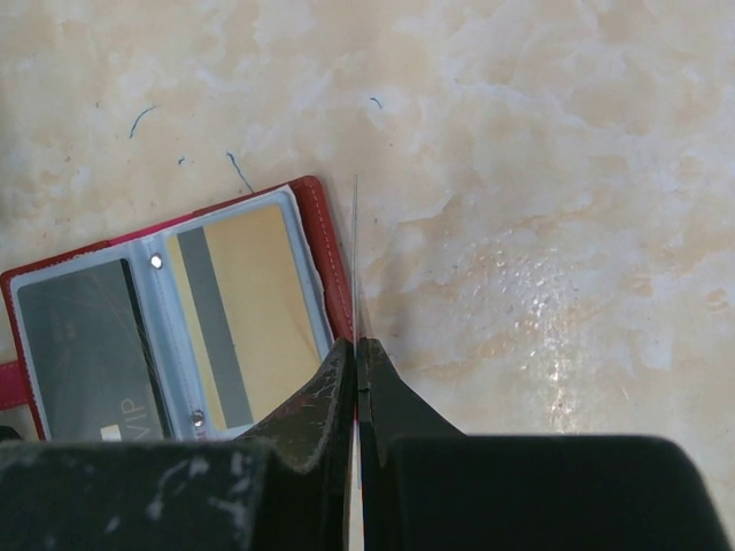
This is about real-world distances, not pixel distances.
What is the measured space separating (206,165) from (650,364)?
20.5 centimetres

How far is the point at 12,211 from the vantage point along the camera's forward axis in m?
0.236

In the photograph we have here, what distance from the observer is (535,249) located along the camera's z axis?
0.201 meters

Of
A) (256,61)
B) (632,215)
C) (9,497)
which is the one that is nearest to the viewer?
(9,497)

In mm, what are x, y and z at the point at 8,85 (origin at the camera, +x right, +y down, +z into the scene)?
(-171, -90, 236)

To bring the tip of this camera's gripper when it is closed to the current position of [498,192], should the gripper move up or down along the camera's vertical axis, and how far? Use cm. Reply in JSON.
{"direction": "up", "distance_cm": 5.6}

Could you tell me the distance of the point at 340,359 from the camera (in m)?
0.121

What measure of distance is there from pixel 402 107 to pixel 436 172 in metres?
0.031

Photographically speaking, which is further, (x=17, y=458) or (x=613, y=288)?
(x=613, y=288)

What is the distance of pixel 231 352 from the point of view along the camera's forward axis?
0.686 ft

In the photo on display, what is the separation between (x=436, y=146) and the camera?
0.680ft

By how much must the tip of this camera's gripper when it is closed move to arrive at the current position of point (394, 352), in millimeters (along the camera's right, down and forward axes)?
(14, 11, 61)

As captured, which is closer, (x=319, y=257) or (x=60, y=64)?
(x=319, y=257)

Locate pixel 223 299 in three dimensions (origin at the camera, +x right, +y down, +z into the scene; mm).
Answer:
(-61, 10, 209)

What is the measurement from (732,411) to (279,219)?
0.640 ft

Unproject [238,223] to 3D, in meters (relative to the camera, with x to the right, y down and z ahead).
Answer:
(-0.054, -0.022, 0.207)

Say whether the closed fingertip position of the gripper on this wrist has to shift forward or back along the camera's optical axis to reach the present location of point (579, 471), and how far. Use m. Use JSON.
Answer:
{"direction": "back", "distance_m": 0.117}

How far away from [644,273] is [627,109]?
66 mm

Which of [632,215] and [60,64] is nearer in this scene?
[632,215]

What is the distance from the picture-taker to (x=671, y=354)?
194mm

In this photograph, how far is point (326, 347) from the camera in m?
0.201

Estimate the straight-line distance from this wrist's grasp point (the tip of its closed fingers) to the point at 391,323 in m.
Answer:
0.063

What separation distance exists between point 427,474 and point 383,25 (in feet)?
0.702

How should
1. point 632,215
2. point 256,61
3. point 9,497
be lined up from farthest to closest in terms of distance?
1. point 256,61
2. point 632,215
3. point 9,497

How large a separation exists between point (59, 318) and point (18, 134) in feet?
0.301

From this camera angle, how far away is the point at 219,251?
209 mm

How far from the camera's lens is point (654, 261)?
19.5cm
